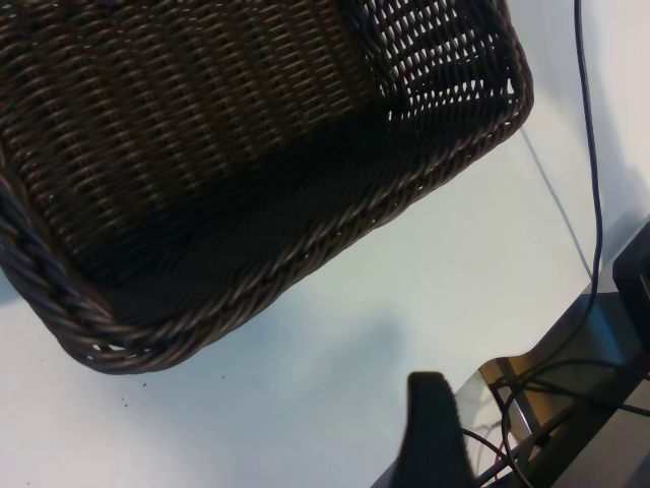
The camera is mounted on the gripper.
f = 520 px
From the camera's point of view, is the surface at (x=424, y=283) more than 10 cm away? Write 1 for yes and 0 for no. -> 1
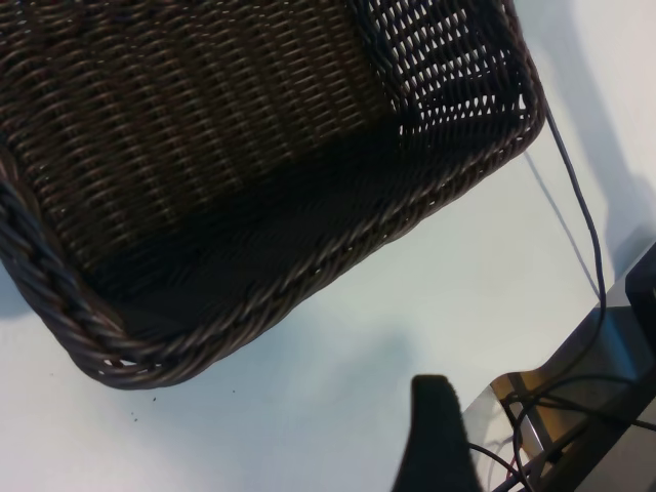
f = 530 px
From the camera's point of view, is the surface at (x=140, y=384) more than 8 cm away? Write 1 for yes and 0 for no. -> 1
